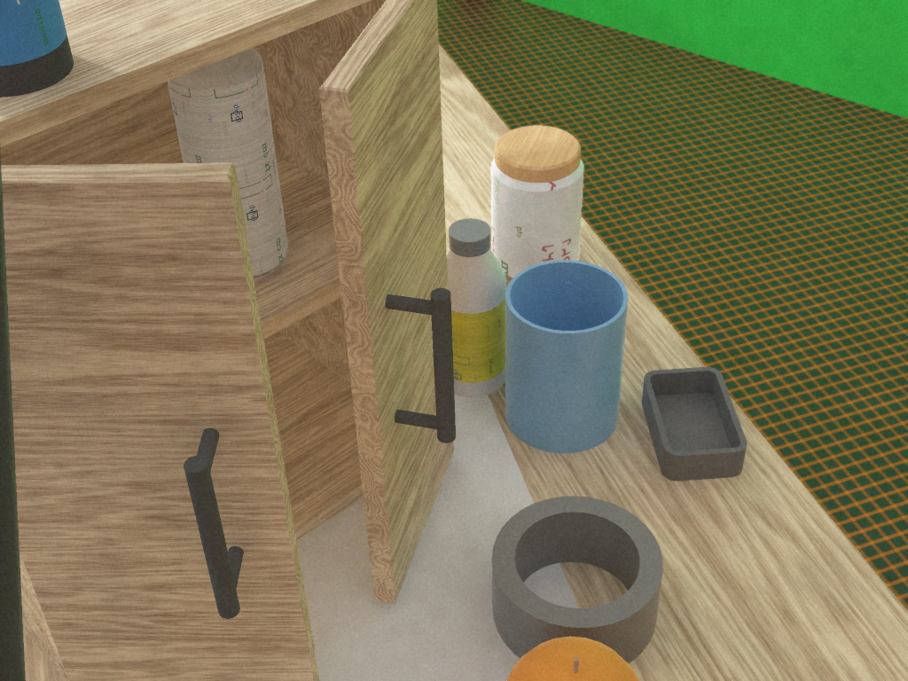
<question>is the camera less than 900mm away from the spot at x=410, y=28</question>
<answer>yes</answer>
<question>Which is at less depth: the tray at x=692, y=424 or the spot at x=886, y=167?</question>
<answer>tray at x=692, y=424</answer>
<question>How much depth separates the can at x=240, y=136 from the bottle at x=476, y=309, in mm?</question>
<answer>202</answer>
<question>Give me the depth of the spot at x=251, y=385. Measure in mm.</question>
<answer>550</answer>
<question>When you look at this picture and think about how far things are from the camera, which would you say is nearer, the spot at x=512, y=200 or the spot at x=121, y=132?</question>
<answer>spot at x=121, y=132</answer>
